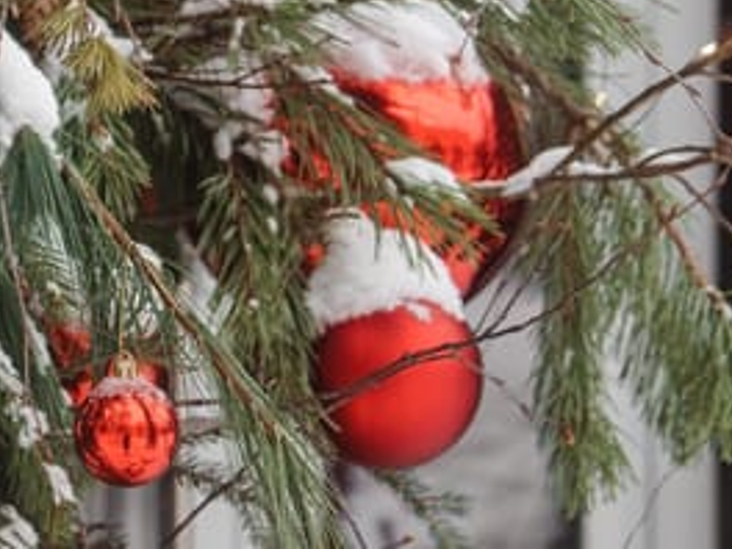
Can you estimate how wide the red bauble with snow at <389, 345> actually is (m)? Tell me briefly.
=> Looks like 0.10 m.
If I'm looking through this camera, how far away is the red bauble with snow at <389, 345> (m)? Answer in a sentence.
=> The depth is 1.73 m.
Whats the length of the red bauble with snow at <389, 345>
Use m. Tell me briefly.
=> About 0.16 m, I think.
